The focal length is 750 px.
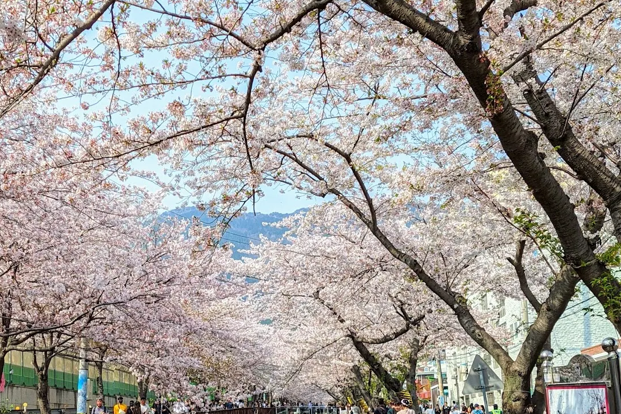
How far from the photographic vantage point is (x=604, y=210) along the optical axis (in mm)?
10296

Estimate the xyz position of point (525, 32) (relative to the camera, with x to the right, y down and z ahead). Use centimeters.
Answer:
(268, -218, 946)

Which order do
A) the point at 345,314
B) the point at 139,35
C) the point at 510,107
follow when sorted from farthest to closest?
the point at 345,314
the point at 139,35
the point at 510,107

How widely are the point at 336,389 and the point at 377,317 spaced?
50.7 m

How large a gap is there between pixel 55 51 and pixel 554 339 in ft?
137

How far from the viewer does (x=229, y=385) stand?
39.9 meters

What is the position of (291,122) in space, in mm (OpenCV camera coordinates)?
(-333, -1512, 13427)

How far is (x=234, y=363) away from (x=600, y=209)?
2754 cm

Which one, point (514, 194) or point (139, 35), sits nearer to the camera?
point (139, 35)

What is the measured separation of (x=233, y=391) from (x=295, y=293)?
12700 millimetres

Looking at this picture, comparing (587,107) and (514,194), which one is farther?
(514,194)

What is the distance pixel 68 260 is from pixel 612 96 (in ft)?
34.5

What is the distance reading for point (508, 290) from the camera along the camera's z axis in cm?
2325

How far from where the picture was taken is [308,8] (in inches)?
261

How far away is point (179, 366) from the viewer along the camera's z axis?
2141cm

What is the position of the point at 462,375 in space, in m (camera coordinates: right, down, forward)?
(12.59, 13.97, 61.80)

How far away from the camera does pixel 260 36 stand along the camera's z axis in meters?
8.96

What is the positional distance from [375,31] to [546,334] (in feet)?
17.3

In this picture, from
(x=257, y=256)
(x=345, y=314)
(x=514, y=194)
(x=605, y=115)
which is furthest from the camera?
(x=257, y=256)

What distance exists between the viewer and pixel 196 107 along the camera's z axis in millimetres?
9921

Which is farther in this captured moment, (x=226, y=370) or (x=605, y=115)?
(x=226, y=370)

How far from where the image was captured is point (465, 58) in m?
6.15

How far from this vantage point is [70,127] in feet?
46.2
